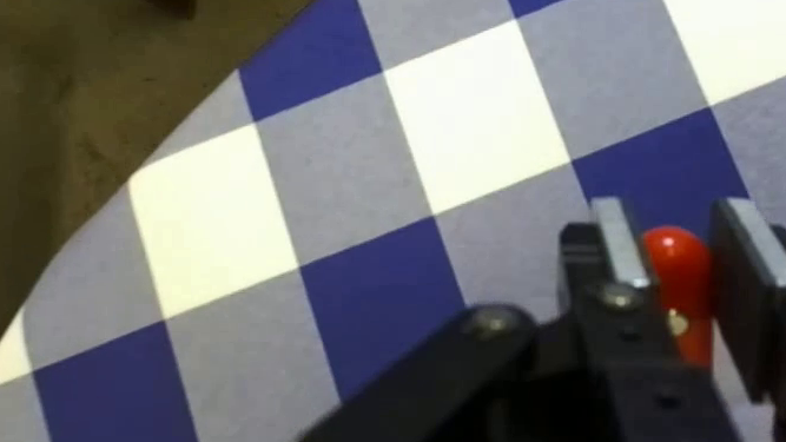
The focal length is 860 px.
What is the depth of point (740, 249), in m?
0.146
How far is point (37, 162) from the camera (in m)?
1.057
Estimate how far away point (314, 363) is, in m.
0.235
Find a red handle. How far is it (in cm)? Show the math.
Pixel: (676, 256)
Edge pixels: (669, 226), (712, 361)
Apparent span = √((712 − 669)² + (361 − 226)²) = 142 px
True span ≈ 2.6 cm
Distance = focal length × true span ÷ apparent span = 860 × 2.6 ÷ 142 = 15.7 cm
